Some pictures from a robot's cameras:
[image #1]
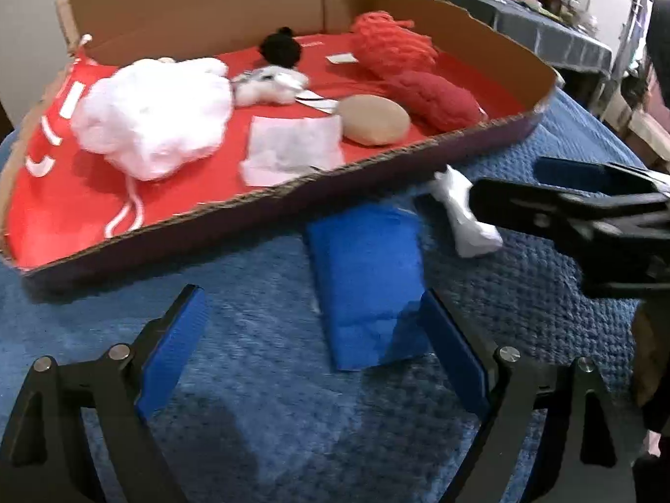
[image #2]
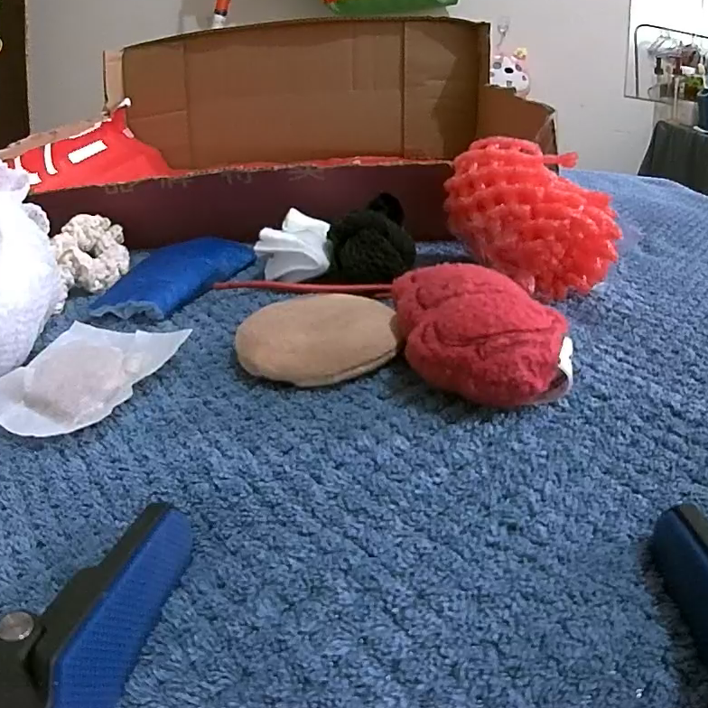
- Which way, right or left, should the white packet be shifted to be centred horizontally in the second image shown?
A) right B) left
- A
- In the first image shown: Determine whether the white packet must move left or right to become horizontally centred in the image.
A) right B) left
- B
